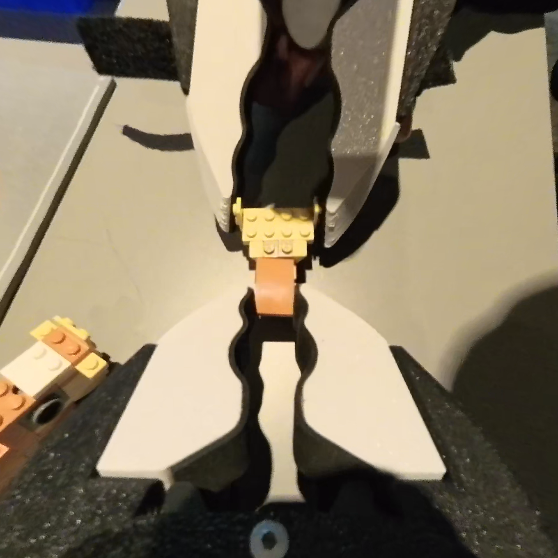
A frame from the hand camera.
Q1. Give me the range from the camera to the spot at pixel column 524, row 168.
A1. 7.8 inches

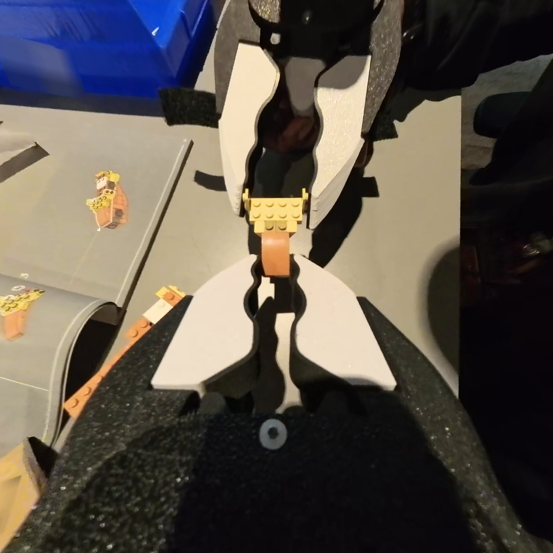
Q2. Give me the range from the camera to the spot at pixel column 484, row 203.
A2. 8.1 inches

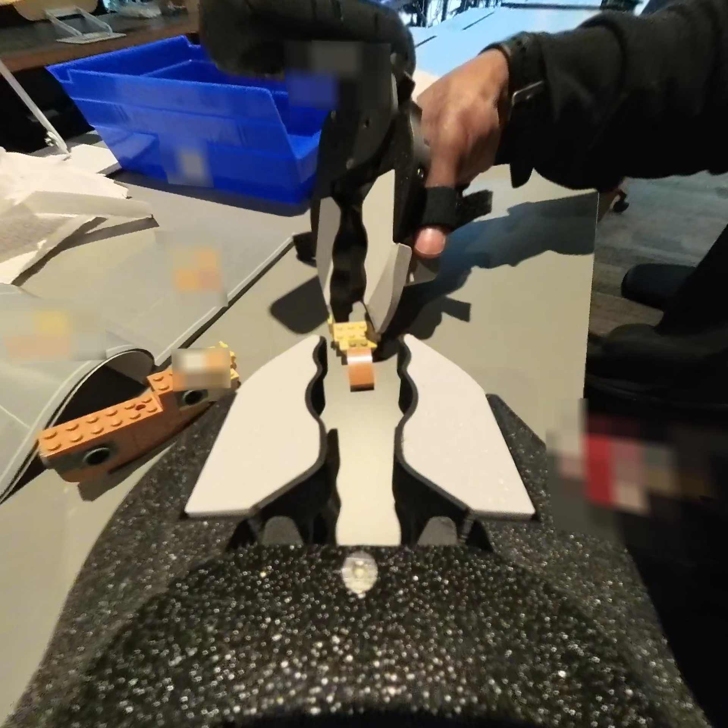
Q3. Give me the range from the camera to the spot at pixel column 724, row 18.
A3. 8.3 inches

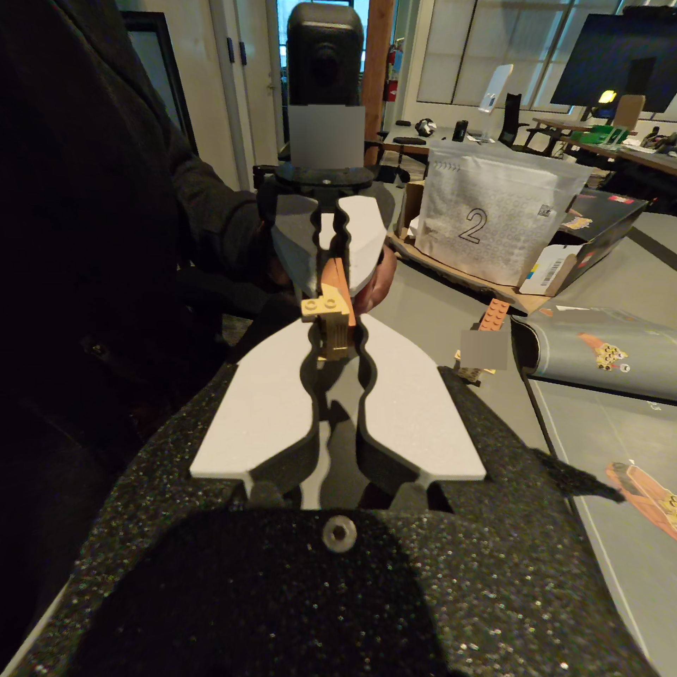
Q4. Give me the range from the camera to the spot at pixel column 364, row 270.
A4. 5.8 inches

